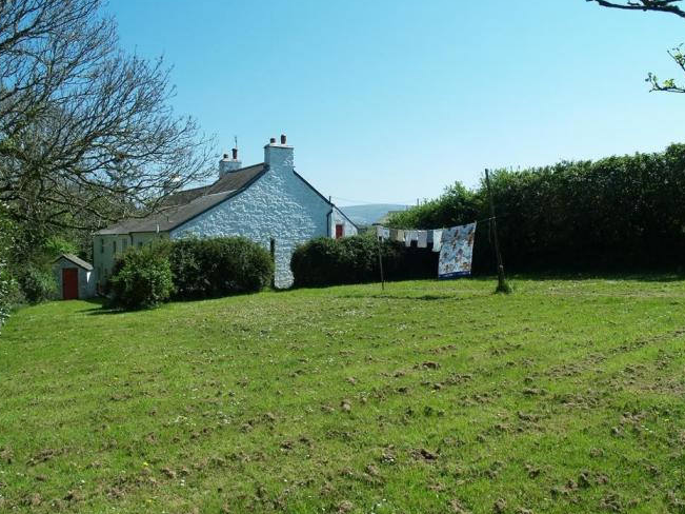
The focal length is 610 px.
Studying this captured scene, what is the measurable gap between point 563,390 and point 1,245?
10.4 metres

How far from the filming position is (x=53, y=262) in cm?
3449

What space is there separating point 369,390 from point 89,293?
35.6 meters

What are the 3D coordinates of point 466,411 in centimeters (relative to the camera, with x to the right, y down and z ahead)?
(134, 166, 658)

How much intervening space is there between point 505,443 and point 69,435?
4462mm

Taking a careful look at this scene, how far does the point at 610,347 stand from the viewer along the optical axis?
30.2 feet

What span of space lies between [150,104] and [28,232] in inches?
204

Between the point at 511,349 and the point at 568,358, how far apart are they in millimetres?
1022

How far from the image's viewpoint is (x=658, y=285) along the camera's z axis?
16910 millimetres

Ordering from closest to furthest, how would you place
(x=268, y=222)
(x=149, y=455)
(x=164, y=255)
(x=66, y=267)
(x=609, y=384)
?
(x=149, y=455)
(x=609, y=384)
(x=164, y=255)
(x=268, y=222)
(x=66, y=267)

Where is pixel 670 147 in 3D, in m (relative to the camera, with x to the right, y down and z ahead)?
(12.32, -4.09, 22.79)

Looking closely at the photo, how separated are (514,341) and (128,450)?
6393mm

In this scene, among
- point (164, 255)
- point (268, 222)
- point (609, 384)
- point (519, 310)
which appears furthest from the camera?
point (268, 222)

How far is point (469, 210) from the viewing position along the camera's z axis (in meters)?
28.5

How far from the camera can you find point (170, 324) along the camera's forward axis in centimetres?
1543

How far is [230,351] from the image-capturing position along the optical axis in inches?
432

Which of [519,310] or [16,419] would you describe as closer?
[16,419]

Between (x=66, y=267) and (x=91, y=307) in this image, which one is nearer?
(x=91, y=307)

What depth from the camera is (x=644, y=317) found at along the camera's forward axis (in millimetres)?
11656

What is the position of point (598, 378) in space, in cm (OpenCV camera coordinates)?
(314, 149, 749)

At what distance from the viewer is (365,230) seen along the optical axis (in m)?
34.1

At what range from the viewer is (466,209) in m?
28.5

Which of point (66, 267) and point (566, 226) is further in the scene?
point (66, 267)
